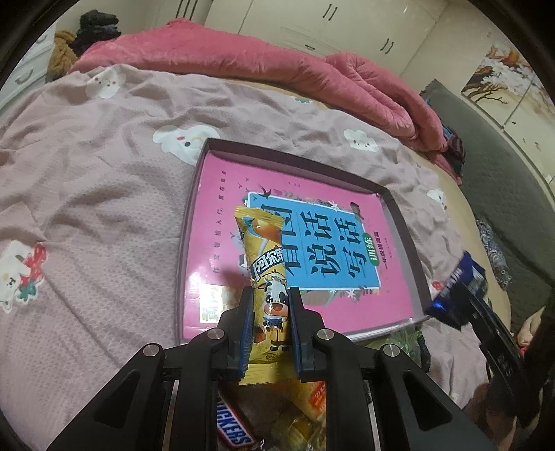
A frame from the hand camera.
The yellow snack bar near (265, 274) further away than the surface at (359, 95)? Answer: no
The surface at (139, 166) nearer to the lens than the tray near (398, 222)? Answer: yes
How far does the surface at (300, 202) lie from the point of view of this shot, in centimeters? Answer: Estimated at 26.4 centimeters.
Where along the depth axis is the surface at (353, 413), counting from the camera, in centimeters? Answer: Somewhere near 3.9 centimeters.
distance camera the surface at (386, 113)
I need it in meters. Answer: Somewhere near 0.622 meters.
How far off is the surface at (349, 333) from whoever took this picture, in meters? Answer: It's roughly 0.192 meters from the lens.
